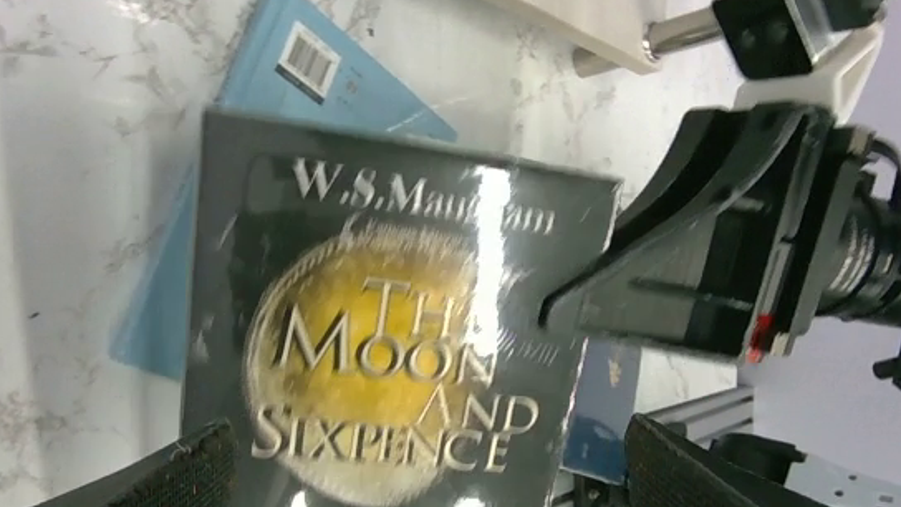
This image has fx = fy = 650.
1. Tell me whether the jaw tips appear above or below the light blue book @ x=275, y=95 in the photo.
below
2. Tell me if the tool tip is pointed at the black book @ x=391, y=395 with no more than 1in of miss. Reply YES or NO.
NO
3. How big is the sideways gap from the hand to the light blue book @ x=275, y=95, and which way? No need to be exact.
3in to the left
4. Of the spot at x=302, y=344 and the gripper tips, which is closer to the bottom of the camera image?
the gripper tips
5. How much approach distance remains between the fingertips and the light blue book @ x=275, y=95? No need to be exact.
9in
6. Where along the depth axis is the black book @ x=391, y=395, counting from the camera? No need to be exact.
10in
